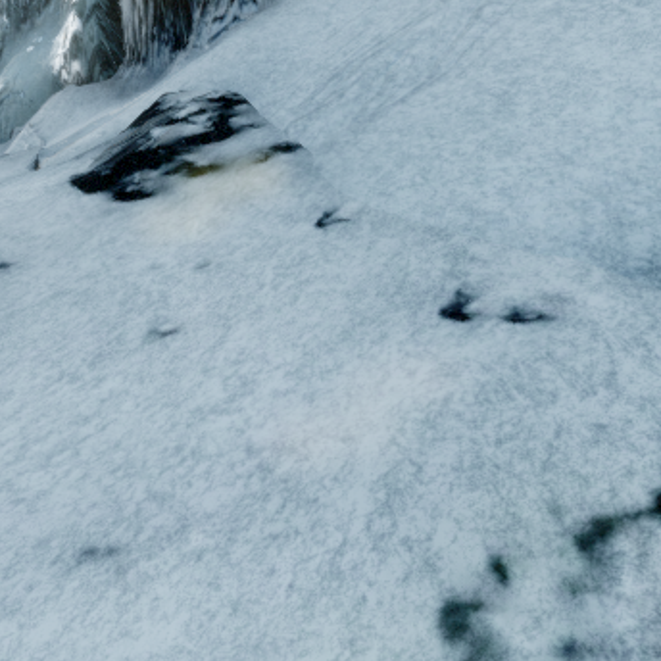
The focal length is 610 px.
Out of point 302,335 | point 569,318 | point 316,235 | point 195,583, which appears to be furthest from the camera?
point 316,235

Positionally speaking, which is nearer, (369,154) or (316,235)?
(316,235)

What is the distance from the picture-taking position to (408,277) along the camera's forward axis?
2.67 metres

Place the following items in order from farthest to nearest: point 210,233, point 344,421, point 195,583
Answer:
1. point 210,233
2. point 344,421
3. point 195,583

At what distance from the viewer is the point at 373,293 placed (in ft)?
8.62

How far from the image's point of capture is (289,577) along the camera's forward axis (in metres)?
1.51

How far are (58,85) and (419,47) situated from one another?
736cm

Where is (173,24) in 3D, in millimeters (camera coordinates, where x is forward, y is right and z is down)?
(7977, -2150, -4198)

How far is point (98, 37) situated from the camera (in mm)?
8983

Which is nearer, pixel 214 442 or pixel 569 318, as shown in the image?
pixel 214 442

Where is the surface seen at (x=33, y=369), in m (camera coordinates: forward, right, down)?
(2.60, -1.30, 0.17)

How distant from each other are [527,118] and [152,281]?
7.22ft

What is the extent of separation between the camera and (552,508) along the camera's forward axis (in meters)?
1.53

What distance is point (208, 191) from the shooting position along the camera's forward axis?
13.4ft

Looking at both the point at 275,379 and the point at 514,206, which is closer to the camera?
the point at 275,379

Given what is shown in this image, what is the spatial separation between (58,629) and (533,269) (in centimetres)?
201

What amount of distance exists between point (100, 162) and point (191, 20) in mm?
3973

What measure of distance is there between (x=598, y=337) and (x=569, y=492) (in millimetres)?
683

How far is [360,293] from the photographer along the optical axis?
2.65 m

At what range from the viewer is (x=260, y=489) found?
1.79 meters

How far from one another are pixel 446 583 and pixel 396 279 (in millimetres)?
1476

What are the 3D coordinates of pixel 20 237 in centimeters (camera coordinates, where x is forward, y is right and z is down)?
(393, -209, -63)

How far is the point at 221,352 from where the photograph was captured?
97.4 inches
